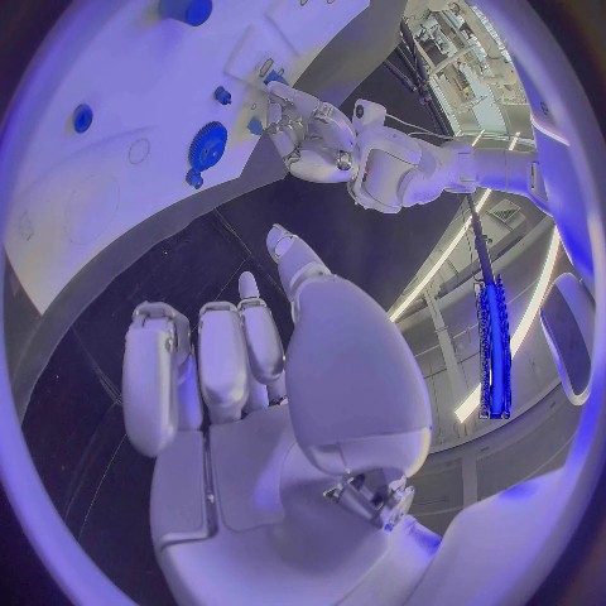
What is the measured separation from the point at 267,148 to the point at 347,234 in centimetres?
80.1

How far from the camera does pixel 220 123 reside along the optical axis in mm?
164

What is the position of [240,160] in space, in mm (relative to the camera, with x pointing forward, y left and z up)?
(301, 121, 239)

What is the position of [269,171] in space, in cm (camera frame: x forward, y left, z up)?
(49.9, 9.5, 34.9)

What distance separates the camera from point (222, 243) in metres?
0.746

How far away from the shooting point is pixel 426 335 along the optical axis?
2411mm

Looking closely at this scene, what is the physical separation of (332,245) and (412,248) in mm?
644

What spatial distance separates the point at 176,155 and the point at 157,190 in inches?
1.70

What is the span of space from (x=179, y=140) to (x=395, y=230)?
124.9 cm

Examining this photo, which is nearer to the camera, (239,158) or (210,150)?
(210,150)

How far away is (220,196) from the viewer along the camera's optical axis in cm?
34.1

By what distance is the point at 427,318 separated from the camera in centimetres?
245.0

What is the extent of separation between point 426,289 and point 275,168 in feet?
9.750

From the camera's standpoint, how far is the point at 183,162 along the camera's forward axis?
0.547 ft

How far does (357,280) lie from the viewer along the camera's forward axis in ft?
3.916

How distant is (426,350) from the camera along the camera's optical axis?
7.700ft

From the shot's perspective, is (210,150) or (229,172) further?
(229,172)

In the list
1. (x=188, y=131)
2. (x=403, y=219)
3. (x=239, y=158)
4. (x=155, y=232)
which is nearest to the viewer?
(x=188, y=131)

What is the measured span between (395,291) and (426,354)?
6.384 feet

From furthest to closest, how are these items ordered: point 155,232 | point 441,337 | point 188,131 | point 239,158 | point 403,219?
1. point 441,337
2. point 403,219
3. point 239,158
4. point 155,232
5. point 188,131

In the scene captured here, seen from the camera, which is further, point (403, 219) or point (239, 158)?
point (403, 219)

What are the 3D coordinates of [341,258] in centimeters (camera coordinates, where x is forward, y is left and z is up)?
(111.5, -29.3, 23.9)

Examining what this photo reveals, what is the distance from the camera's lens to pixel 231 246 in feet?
2.553
